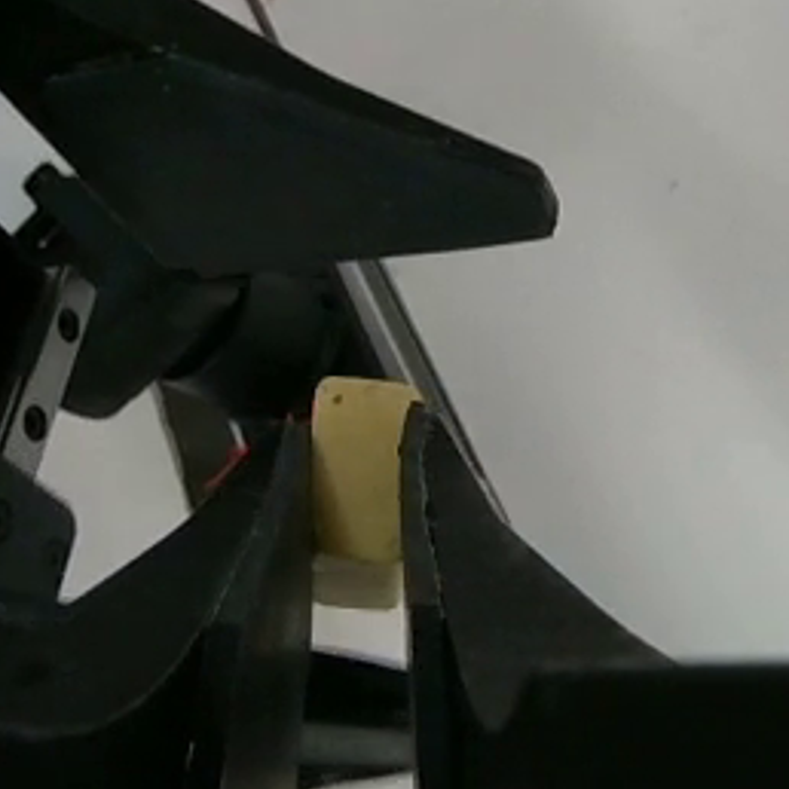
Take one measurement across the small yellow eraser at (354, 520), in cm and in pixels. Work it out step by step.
Real size ≈ 2.8 cm
Endpoints: (345, 607), (369, 379)
Apparent size = √((369 - 345)² + (607 - 379)²) = 229 px
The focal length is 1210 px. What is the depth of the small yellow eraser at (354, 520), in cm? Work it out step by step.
Depth = focal length · real size / apparent size = 1210 · 2.8 / 229 = 14.8 cm
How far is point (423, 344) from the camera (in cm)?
49.1
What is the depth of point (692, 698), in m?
0.03
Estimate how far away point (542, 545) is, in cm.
41.6
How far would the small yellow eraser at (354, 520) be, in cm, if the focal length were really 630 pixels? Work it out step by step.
Depth = focal length · real size / apparent size = 630 · 2.8 / 229 = 7.7 cm
